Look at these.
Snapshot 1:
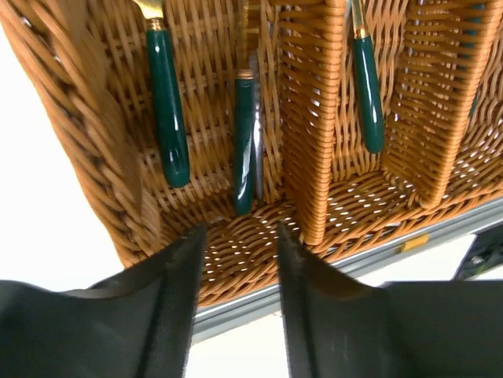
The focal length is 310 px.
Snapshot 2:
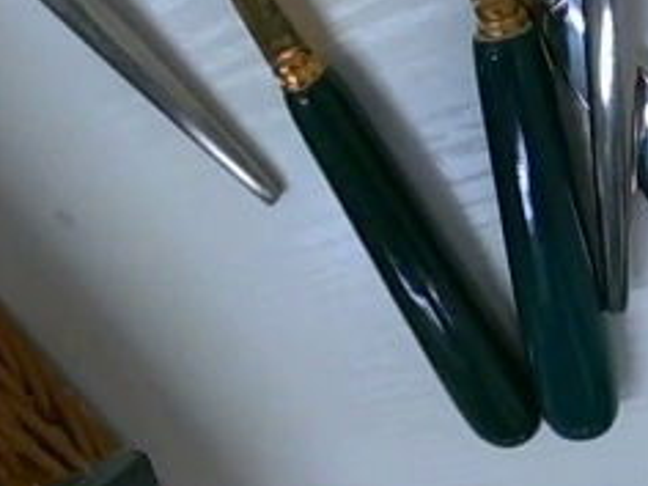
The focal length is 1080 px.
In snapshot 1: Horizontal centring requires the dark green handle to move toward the right.
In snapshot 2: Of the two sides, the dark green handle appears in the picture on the right.
